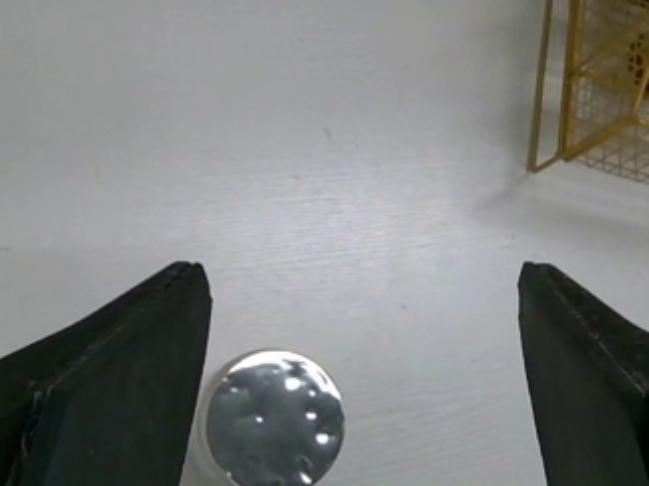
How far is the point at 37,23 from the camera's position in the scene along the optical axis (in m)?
0.480

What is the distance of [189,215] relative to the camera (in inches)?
18.84

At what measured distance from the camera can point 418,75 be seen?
21.28 inches

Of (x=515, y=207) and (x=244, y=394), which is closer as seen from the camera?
(x=244, y=394)

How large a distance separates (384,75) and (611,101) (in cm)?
17.8

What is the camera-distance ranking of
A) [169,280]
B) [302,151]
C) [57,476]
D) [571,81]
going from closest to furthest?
1. [57,476]
2. [169,280]
3. [302,151]
4. [571,81]

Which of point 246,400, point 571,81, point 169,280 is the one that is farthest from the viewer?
point 571,81

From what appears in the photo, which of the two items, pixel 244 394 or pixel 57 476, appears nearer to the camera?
pixel 57 476

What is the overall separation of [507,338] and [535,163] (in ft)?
0.417

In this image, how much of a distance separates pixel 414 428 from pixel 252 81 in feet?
0.792

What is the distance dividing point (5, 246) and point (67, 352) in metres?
0.376

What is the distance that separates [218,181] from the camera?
0.488m

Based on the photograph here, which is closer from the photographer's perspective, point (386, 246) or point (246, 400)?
point (246, 400)

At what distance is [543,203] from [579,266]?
0.050 metres

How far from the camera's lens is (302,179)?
50.2cm

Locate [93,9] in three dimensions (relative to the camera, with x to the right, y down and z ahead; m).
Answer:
(-0.142, -0.145, 0.491)

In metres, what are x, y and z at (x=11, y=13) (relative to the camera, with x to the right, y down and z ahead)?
(-0.187, -0.138, 0.477)

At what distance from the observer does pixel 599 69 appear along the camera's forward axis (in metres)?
0.566

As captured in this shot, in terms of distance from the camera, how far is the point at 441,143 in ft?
1.751

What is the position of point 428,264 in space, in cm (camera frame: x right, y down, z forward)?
(6.9, 1.3, 51.2)

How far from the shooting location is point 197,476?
44.8 centimetres

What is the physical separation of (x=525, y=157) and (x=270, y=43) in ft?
0.640

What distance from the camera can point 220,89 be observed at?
50.1 cm
